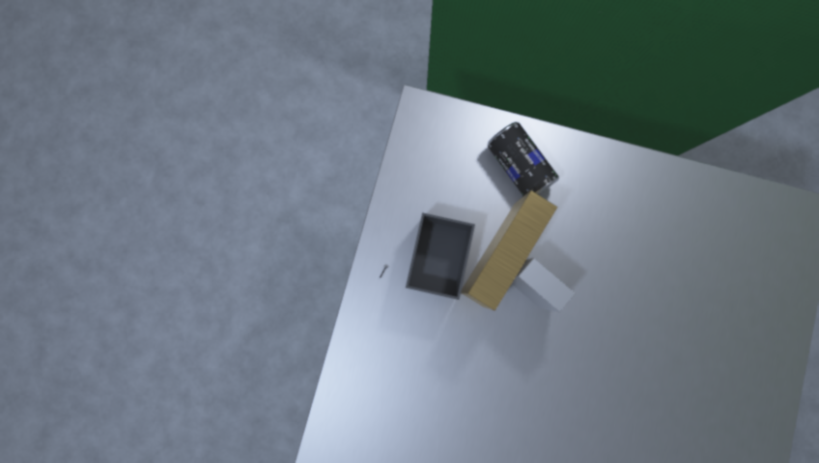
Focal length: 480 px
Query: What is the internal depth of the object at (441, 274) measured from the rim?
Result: around 7.2 centimeters
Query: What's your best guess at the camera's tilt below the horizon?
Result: around 84°
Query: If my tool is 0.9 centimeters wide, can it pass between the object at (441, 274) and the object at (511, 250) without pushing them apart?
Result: no
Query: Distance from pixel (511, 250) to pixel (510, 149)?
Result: around 18.0 centimeters
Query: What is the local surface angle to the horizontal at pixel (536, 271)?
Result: around 0°
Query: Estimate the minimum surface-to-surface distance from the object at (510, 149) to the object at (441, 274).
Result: around 10.2 centimeters
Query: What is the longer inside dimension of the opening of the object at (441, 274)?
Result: around 11.4 centimeters
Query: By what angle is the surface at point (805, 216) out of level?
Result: around 0°
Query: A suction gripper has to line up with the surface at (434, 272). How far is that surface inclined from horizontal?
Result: around 0°
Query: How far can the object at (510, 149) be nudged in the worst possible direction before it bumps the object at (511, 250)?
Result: around 1.0 centimeters
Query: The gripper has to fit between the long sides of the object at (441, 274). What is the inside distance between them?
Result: around 7.8 centimeters
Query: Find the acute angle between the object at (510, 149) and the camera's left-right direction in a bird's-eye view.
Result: around 56°
